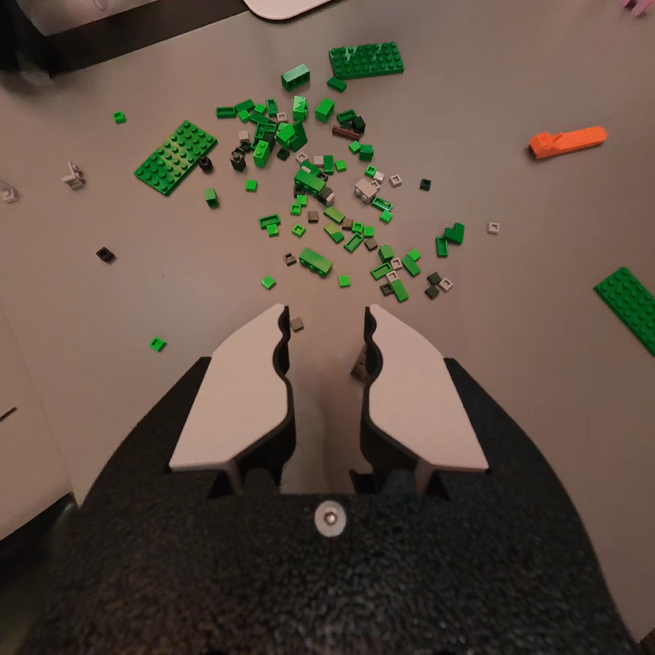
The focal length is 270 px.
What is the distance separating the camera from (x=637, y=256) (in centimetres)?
22.3

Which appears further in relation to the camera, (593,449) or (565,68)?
(565,68)

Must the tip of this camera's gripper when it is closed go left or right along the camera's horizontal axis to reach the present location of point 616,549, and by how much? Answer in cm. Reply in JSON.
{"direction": "right", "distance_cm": 18.6}

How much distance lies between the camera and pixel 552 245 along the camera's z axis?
0.731 ft

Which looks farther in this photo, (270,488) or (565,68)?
(565,68)

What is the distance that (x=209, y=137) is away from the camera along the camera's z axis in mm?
225

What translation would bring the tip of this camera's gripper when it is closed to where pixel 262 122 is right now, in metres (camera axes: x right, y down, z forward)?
(-0.054, -0.161, 0.084)

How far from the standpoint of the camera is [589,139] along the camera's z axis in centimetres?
23.9

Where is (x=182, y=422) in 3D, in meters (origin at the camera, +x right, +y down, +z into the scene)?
(-0.037, 0.025, 0.071)

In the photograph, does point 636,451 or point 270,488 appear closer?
point 270,488

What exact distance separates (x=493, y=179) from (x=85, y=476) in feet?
1.22

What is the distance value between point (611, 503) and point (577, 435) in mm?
45

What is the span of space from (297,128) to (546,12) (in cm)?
29.7

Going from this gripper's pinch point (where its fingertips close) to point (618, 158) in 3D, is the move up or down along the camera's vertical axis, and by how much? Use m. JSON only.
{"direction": "up", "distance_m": 0.140}

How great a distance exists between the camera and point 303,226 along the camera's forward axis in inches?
8.56

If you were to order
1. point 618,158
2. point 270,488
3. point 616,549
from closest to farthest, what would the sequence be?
1. point 270,488
2. point 616,549
3. point 618,158

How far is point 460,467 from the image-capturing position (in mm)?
62

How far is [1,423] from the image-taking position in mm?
203

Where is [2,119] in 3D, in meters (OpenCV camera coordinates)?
(-0.267, -0.171, 0.226)

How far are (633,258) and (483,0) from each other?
0.29 m

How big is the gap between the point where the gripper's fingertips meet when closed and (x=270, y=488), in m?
0.10

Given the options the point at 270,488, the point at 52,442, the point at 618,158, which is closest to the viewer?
the point at 270,488

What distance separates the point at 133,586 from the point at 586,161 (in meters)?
0.37

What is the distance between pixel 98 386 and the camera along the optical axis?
0.609 ft

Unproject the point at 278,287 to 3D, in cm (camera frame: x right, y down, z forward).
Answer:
(-3.7, -3.0, 20.6)

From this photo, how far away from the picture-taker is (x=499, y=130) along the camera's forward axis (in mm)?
245

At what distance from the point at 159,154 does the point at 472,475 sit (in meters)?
0.29
